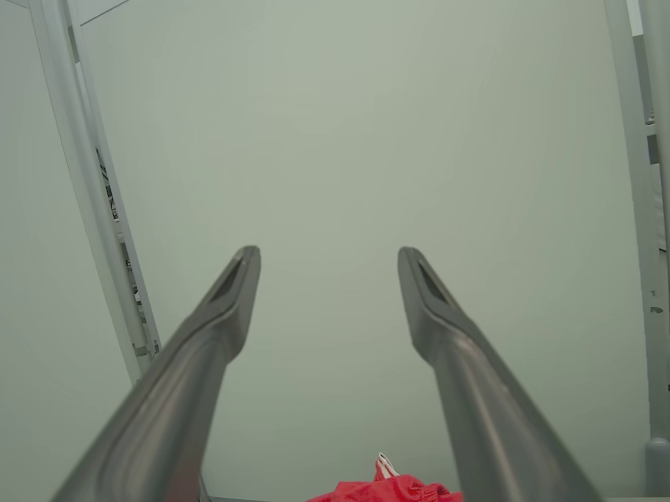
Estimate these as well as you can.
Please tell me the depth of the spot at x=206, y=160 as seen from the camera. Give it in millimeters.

656 mm.

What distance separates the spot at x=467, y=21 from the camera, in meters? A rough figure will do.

0.52 m.

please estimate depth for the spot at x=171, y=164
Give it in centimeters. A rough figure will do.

68 cm.

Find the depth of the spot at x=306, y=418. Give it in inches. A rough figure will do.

29 in.

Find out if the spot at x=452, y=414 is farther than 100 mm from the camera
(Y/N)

N.

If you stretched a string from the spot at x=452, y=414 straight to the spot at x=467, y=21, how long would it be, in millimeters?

621 mm.

